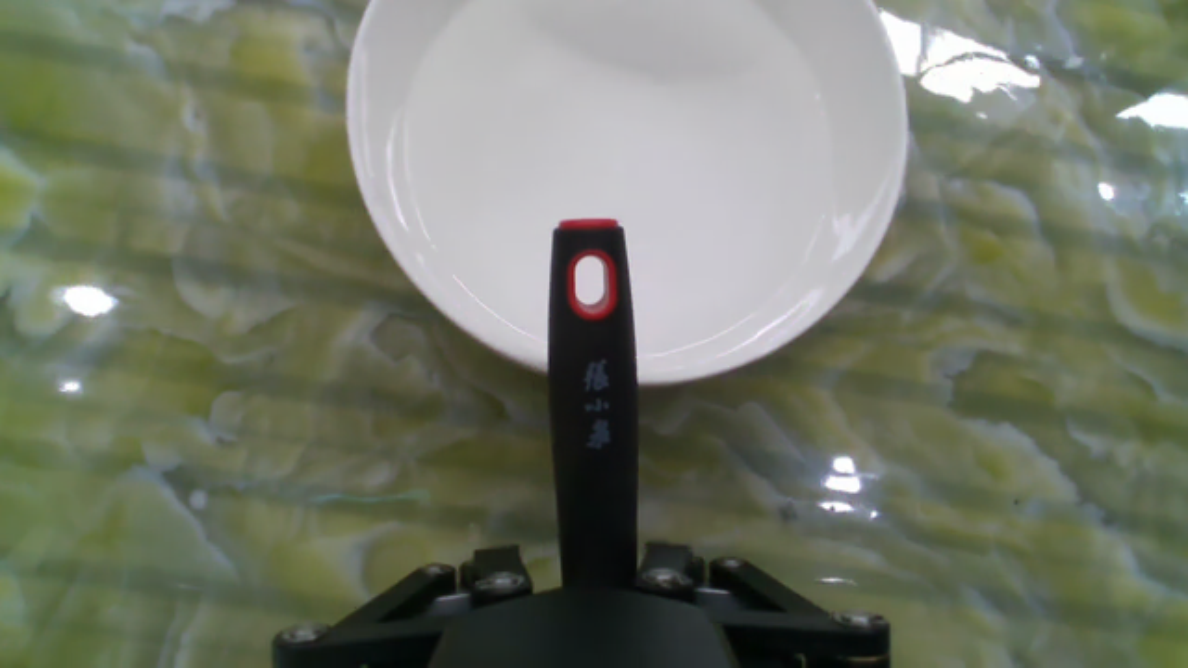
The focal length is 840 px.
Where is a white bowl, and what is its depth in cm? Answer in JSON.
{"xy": [695, 119], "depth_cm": 33.8}
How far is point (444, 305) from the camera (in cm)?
25.8
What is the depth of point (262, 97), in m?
0.35
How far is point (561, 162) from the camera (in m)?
0.33
